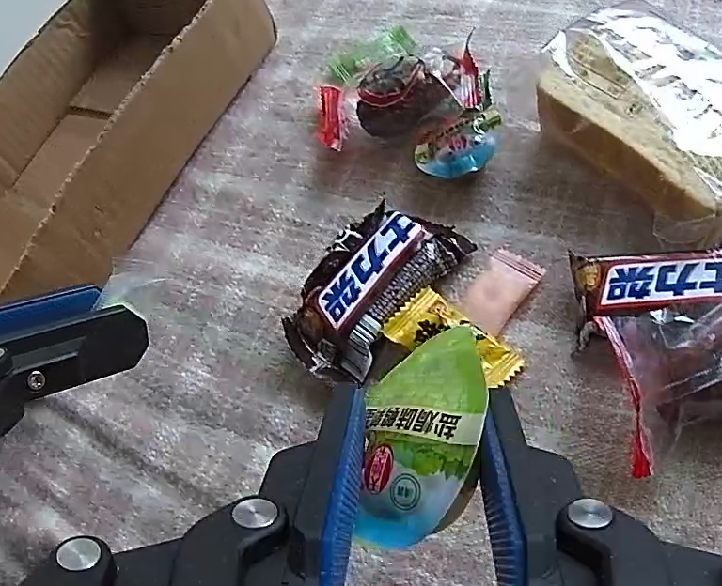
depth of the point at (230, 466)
about 22.1 cm
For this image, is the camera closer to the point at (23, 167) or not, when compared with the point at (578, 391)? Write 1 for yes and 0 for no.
0
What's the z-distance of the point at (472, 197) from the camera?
about 24.7 cm
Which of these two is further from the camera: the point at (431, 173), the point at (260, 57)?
the point at (260, 57)
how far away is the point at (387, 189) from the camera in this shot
about 26.3 cm
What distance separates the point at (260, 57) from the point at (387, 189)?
about 13.6 cm
